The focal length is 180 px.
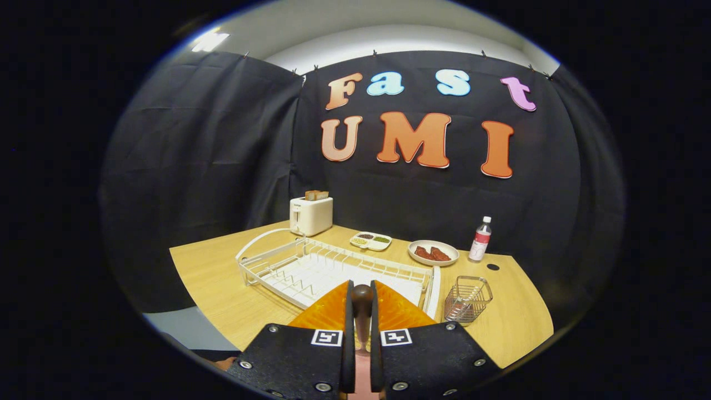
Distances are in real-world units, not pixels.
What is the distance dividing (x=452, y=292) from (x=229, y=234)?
106.6cm

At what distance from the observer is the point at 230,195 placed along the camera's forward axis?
799mm

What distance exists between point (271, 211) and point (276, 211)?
0.029m

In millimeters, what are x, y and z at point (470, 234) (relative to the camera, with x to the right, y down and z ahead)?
(488, 140, 690)

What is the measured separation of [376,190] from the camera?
34.06 inches

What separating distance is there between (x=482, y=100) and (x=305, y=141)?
1.044 meters

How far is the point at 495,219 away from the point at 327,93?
4.073 ft

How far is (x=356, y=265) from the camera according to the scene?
49.3cm

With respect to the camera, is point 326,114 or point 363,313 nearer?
point 363,313

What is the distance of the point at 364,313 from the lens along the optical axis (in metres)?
0.107

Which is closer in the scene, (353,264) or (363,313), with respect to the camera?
(363,313)

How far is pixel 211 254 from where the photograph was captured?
389 millimetres

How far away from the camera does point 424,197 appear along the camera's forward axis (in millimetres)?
768

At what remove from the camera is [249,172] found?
87.2 cm

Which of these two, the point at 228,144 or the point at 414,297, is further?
the point at 228,144

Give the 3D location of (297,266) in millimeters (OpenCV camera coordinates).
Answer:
(-166, 180, 439)

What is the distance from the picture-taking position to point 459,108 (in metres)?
0.626

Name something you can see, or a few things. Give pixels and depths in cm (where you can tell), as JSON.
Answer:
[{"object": "white toaster", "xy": [311, 215], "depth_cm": 65.8}, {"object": "orange ribbed plate", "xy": [397, 312]}, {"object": "bottle", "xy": [481, 239], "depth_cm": 52.8}, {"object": "white wire dish rack", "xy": [311, 266]}, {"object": "divided dish", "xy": [370, 241], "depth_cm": 68.7}, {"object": "spoon", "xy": [362, 304], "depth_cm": 10.6}]
